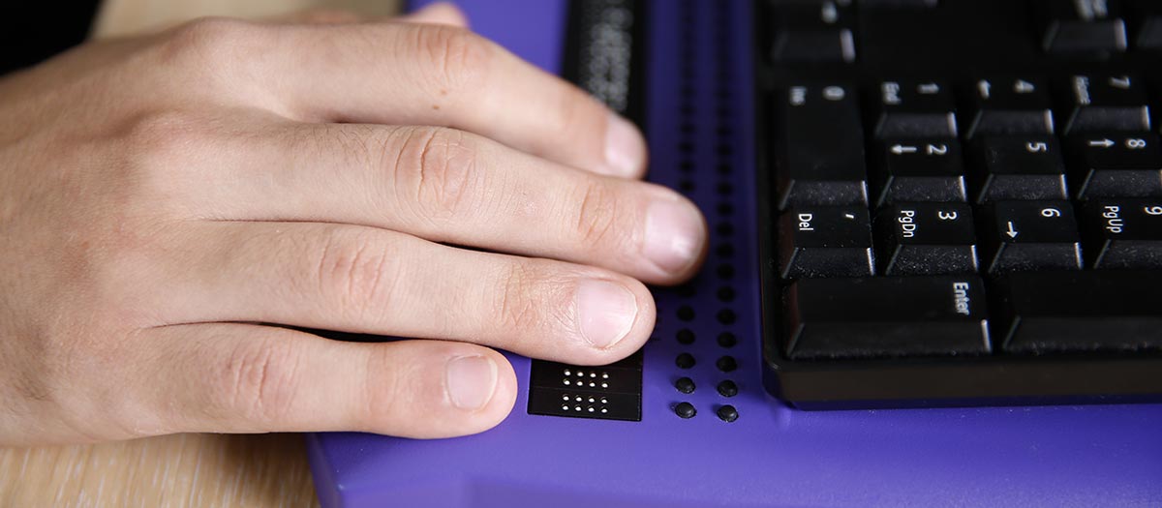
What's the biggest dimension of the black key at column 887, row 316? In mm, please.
around 36 mm
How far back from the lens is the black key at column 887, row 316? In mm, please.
around 247 mm
